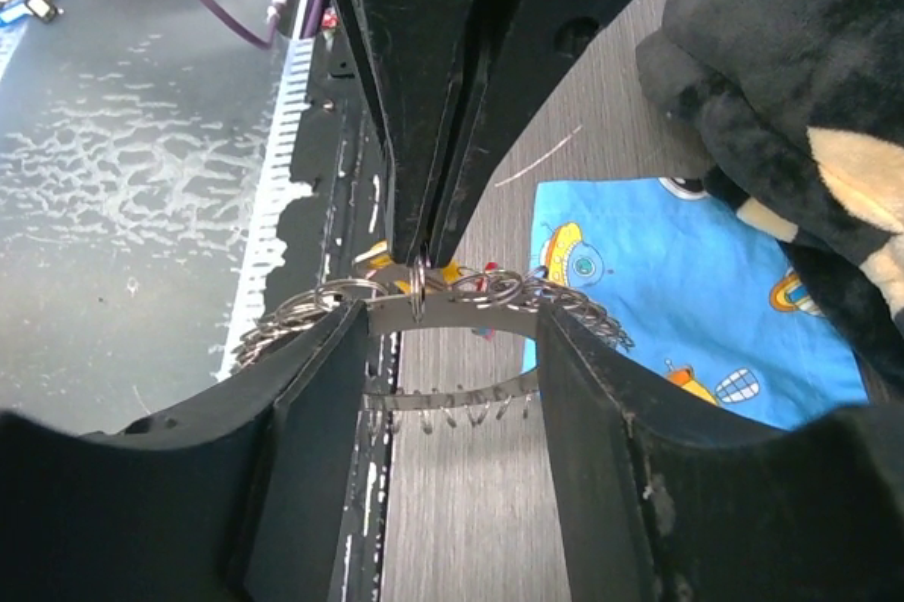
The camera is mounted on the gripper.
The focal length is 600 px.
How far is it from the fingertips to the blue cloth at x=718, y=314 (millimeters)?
267mm
